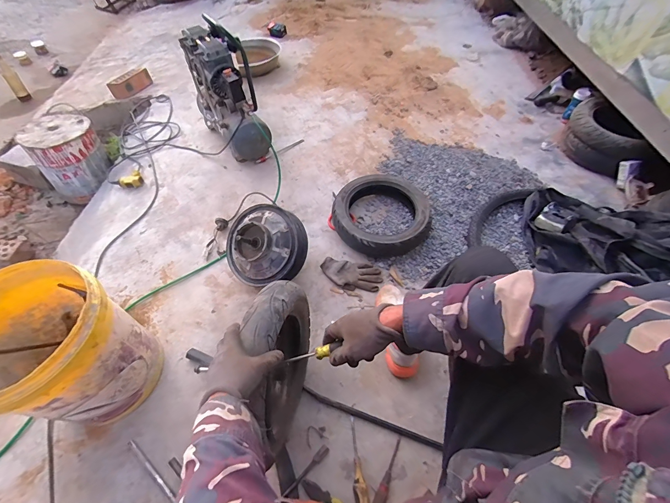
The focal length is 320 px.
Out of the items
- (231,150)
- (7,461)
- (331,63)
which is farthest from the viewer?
(331,63)

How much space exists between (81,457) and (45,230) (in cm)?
113.5

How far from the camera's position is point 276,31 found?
2108mm

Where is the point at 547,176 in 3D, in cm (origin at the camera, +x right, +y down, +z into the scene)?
(90.2, -32.0, 137.0)

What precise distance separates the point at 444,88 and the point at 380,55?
451 mm

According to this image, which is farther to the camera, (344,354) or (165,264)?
(165,264)

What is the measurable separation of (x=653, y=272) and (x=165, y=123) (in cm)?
197.2

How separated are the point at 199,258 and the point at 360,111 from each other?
109.7cm

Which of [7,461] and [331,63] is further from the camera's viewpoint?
[331,63]

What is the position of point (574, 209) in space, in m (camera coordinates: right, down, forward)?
(0.850, -0.148, 1.145)

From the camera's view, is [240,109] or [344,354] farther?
[240,109]

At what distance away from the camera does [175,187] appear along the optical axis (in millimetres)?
1351

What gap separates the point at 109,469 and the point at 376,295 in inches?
32.34

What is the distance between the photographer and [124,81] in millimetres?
1742

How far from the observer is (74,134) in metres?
1.395

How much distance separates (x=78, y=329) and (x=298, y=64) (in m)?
1.852

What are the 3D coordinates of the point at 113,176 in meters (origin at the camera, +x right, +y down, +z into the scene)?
(-0.963, -0.324, 1.401)

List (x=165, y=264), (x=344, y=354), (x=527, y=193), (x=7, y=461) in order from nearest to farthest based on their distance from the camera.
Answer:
(x=344, y=354), (x=7, y=461), (x=165, y=264), (x=527, y=193)

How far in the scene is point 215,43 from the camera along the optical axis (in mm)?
1150

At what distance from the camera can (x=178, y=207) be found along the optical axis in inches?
50.03

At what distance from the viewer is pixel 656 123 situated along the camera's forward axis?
107.4 cm

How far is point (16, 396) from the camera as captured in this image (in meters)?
0.575

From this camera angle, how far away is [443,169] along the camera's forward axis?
1.413m
